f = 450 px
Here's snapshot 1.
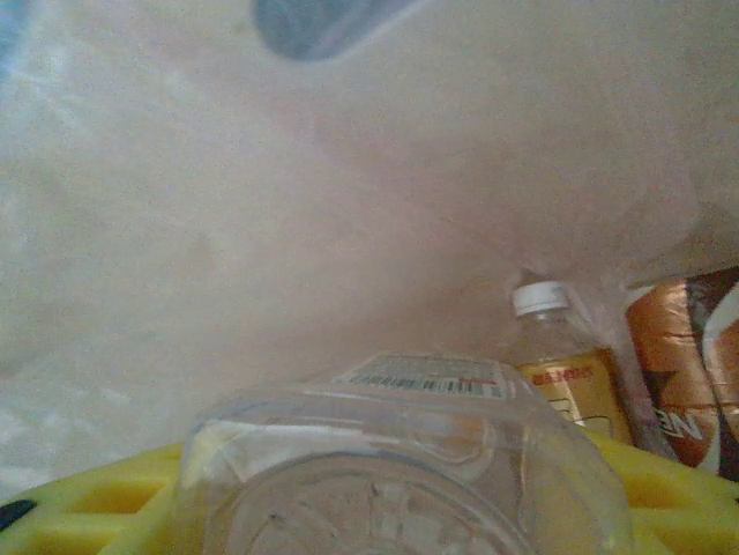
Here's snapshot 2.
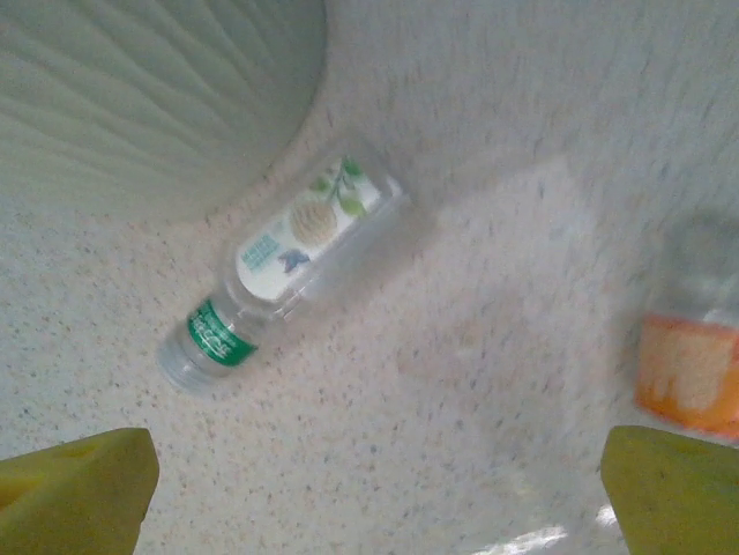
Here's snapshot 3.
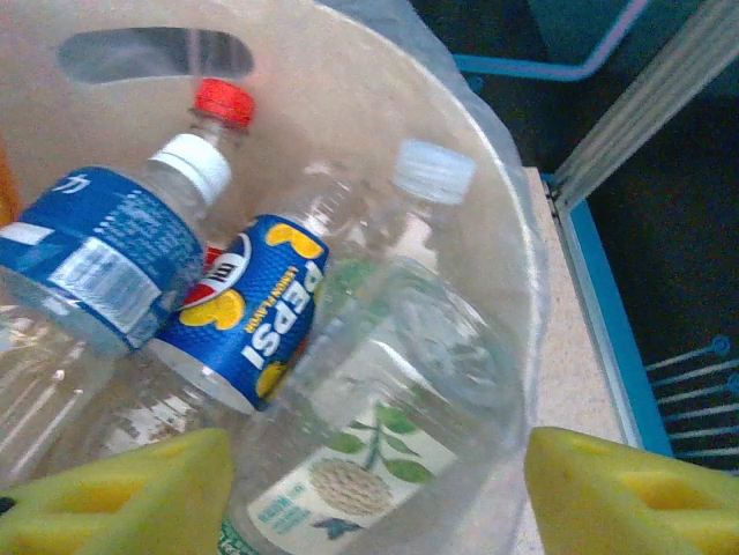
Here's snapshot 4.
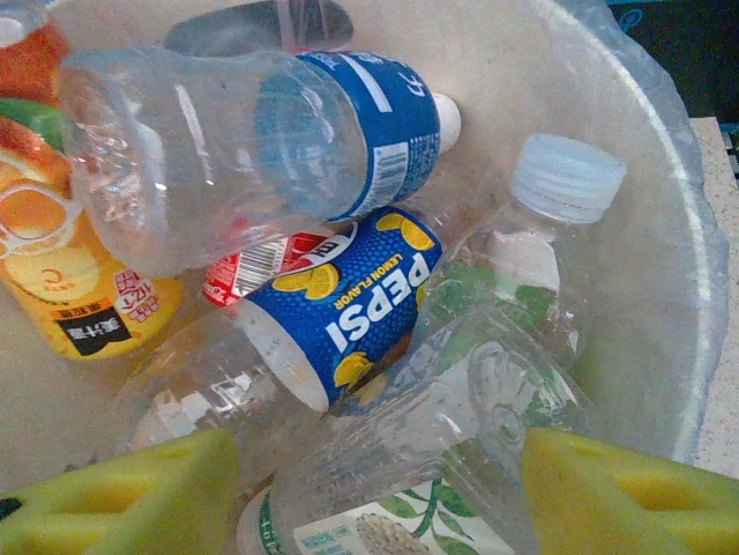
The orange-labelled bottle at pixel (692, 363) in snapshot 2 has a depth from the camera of seventeen centimetres.
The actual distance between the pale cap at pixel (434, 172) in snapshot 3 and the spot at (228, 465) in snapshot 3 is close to fourteen centimetres.
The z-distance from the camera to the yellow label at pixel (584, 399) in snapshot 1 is twenty-three centimetres.
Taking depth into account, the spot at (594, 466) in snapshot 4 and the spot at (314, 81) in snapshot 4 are fourteen centimetres apart.
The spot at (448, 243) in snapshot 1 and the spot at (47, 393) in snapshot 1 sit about fifteen centimetres from each other.
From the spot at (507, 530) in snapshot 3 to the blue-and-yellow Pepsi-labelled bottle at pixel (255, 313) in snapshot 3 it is twelve centimetres.
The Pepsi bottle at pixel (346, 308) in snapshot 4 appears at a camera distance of seventeen centimetres.
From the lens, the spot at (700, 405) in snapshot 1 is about twenty-one centimetres away.
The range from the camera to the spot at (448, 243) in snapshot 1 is twenty centimetres.
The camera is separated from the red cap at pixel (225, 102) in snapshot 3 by twenty-three centimetres.
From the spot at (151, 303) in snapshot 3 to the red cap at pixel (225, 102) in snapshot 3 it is twelve centimetres.
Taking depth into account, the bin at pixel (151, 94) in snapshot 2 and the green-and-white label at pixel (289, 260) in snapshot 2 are nine centimetres apart.
